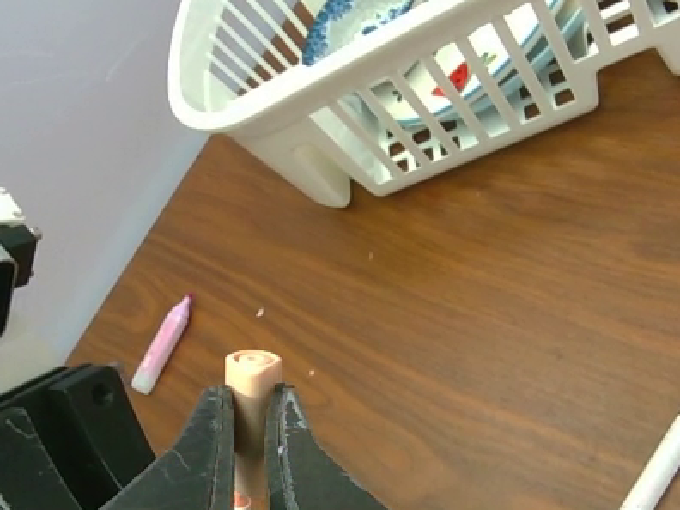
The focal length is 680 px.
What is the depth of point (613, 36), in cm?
40.6
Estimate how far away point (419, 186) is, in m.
0.533
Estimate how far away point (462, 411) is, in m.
0.430
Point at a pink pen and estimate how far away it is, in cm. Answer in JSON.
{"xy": [177, 316], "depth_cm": 63.1}
